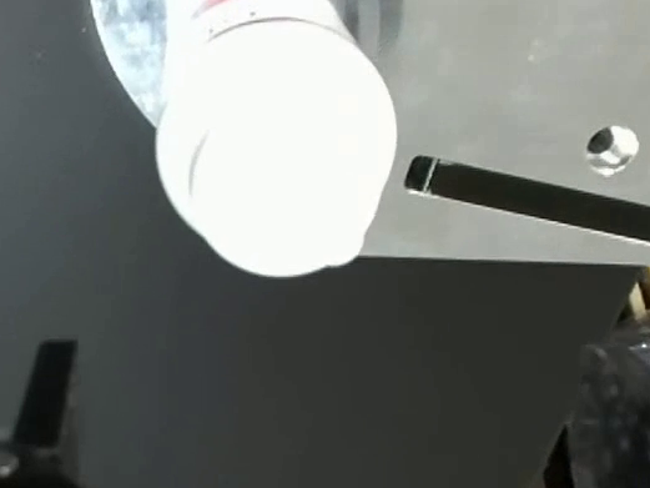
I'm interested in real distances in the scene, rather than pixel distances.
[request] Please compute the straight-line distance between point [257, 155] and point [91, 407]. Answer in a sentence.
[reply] The direct distance between point [257, 155] and point [91, 407] works out to 0.191m.
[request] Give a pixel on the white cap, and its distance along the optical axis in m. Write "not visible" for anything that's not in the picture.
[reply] [282, 159], 0.191m
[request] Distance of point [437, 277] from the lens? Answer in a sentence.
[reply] From the lens, point [437, 277] is about 0.338m away.
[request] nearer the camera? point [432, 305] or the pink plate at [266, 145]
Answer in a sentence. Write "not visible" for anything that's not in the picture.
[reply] not visible
